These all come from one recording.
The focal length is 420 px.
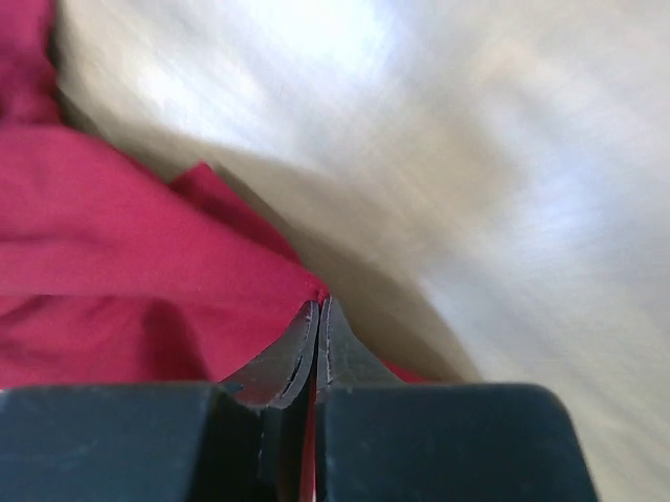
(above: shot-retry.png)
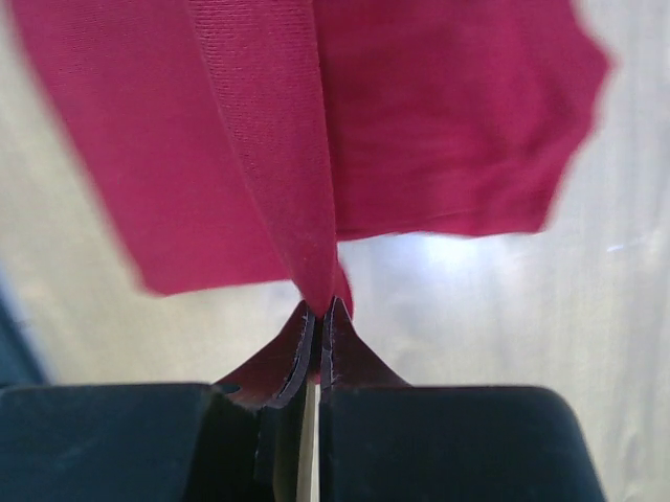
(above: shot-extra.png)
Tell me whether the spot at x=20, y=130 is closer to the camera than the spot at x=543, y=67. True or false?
False
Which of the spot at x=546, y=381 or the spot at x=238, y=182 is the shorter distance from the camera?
The spot at x=238, y=182
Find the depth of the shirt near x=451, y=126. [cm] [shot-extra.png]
Approx. 20.1cm
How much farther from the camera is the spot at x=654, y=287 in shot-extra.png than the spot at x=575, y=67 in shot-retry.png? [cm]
8.0cm
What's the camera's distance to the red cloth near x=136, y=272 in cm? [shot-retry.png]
Approx. 18.0cm
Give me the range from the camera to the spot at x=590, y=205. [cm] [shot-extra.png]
Approx. 21.7cm
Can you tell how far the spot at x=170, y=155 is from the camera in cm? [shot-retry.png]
Approx. 20.6cm
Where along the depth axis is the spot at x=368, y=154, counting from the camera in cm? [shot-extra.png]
Approx. 21.0cm
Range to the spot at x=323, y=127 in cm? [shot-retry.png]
Approx. 18.4cm
